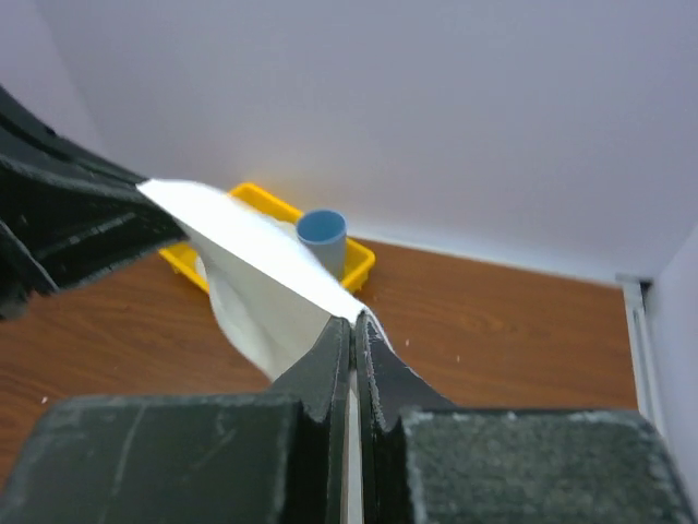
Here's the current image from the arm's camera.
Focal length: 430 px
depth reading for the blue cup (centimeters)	78
